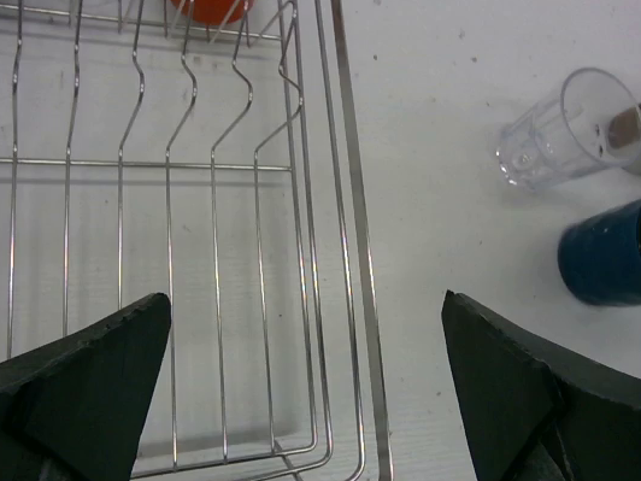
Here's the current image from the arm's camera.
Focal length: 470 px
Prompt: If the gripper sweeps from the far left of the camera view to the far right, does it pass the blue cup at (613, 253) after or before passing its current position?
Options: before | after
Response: after

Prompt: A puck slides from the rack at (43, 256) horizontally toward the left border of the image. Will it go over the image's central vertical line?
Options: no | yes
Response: no

